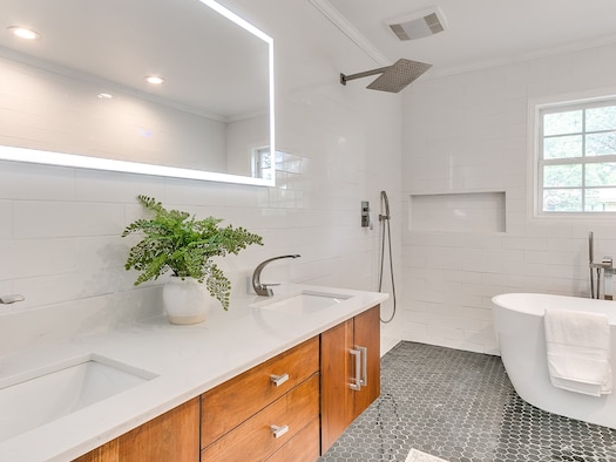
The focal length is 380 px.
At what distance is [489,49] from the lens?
10.1 ft

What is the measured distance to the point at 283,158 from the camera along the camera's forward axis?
2.14m

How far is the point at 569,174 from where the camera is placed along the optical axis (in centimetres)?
313

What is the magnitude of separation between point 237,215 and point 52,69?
914mm

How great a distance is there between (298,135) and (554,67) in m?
2.36

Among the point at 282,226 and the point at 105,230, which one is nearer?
the point at 105,230

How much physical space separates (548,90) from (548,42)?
37 centimetres

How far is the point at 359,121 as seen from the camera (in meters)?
2.97

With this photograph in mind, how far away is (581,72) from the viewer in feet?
9.65

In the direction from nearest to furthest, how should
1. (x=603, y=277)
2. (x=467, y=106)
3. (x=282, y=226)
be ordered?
(x=282, y=226)
(x=603, y=277)
(x=467, y=106)

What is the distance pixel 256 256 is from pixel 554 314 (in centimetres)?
178

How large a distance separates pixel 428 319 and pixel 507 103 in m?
2.08

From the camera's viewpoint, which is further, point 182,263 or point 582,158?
point 582,158

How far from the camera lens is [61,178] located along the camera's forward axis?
47.3 inches

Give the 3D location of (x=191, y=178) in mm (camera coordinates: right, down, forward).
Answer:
(-485, -221, 1611)

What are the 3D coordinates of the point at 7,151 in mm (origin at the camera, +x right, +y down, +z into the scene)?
(-835, -222, 1086)

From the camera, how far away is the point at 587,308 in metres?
2.78

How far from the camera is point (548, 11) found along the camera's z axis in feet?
8.20

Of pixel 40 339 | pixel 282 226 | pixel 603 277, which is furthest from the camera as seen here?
pixel 603 277

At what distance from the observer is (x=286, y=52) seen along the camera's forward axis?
7.08 ft

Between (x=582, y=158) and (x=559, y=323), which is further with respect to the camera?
(x=582, y=158)

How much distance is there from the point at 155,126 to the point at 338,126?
1.49 meters

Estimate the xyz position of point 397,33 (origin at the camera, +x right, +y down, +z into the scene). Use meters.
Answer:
(0.67, -1.48, 2.77)
